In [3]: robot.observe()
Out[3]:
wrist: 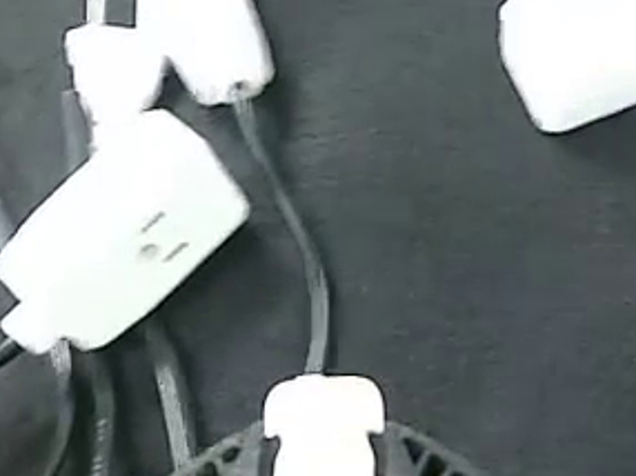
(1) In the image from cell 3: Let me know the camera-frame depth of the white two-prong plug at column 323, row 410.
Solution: 5.2 inches
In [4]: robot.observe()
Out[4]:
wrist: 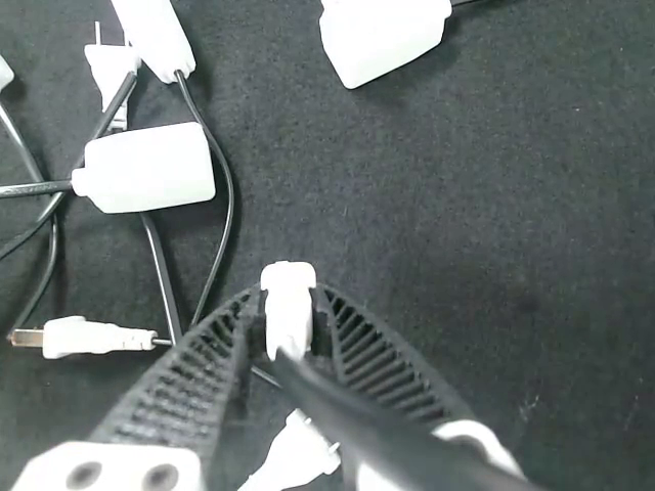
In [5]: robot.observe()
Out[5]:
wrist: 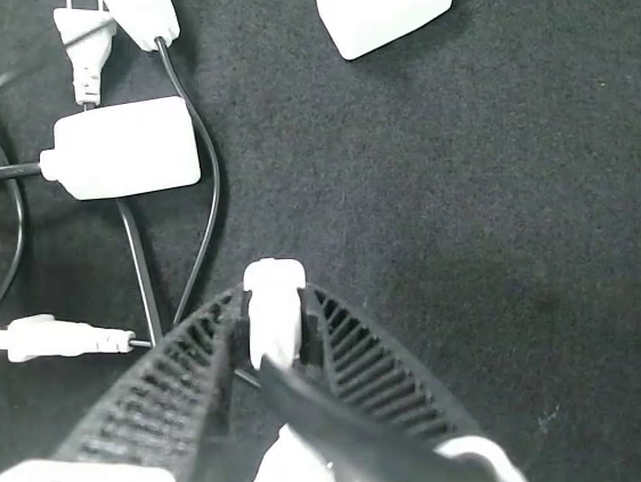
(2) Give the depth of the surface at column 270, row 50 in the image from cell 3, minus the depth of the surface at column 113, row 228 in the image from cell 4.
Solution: 2.6 inches
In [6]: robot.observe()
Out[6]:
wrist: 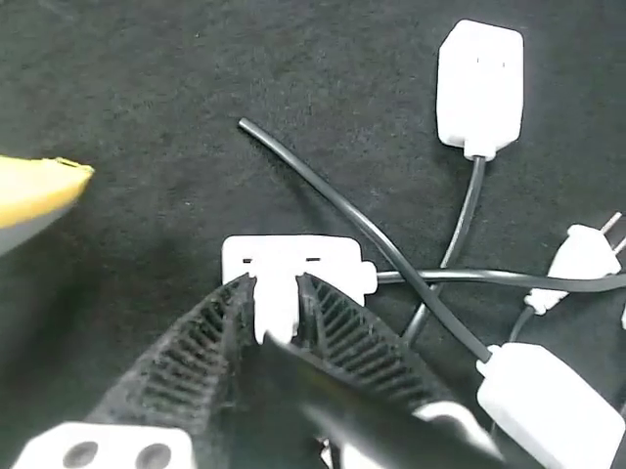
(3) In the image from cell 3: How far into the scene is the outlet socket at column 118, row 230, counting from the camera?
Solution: 8.8 inches
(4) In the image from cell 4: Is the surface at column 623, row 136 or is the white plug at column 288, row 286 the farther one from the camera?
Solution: the surface at column 623, row 136
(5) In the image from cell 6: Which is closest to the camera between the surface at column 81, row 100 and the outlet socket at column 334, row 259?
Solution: the outlet socket at column 334, row 259
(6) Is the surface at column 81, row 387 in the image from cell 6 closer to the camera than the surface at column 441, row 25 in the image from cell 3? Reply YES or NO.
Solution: YES
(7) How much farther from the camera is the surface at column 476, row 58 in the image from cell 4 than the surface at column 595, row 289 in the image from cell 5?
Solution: 1.2 inches
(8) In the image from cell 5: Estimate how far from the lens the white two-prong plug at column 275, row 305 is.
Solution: 4.8 inches
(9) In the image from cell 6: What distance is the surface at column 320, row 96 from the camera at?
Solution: 7.5 inches
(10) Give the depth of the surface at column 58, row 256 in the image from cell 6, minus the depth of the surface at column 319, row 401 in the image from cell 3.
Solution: 1.2 inches
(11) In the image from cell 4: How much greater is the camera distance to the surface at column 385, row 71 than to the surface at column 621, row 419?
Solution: 1.9 inches
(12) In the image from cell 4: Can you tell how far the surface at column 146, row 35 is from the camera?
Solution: 8.2 inches
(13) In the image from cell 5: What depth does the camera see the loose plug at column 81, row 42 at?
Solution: 8.4 inches
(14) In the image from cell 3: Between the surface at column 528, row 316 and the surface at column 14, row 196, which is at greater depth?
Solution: the surface at column 14, row 196
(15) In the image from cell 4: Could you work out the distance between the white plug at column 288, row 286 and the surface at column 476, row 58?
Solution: 5.7 inches
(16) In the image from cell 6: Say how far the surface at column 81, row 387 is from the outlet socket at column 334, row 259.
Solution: 3.9 inches
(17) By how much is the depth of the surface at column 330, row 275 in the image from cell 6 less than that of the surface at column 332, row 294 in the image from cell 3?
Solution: 3.5 inches
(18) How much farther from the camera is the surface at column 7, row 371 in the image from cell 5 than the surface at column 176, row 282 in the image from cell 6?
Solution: 1.1 inches
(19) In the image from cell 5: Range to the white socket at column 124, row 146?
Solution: 7.3 inches
